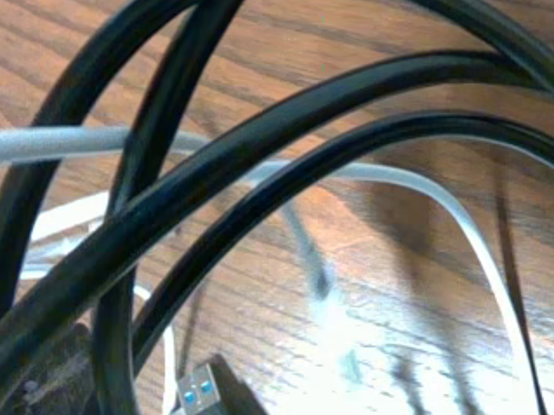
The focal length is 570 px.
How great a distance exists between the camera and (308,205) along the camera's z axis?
0.527 feet

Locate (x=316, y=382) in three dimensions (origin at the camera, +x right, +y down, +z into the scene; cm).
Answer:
(1.2, 4.8, 15.9)

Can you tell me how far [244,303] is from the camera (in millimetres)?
172

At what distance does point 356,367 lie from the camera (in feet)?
0.50

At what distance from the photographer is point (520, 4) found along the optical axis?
0.421ft

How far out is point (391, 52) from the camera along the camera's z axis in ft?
0.48

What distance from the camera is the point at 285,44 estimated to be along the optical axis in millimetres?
165

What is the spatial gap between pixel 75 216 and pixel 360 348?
4.44 inches

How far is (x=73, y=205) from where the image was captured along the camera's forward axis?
0.21m

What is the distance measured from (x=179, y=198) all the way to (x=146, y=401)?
13.5 centimetres

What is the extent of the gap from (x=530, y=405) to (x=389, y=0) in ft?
0.36

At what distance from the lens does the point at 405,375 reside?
0.476ft

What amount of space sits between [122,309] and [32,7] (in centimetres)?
17.7

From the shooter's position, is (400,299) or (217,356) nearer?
(400,299)

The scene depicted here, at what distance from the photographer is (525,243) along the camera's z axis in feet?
0.42

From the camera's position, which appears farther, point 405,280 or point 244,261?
point 244,261

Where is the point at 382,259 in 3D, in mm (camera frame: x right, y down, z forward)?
(28, 14, 148)

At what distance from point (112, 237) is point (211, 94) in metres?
0.11

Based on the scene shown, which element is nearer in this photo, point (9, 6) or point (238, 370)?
point (238, 370)

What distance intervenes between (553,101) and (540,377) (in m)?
0.07

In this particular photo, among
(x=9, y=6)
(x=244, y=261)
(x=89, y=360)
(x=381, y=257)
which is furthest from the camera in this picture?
(x=9, y=6)

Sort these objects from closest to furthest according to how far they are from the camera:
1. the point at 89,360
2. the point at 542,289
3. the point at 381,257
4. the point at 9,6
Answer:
the point at 89,360 < the point at 542,289 < the point at 381,257 < the point at 9,6

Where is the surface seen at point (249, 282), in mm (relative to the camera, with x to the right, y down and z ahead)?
(-7, 22, 171)
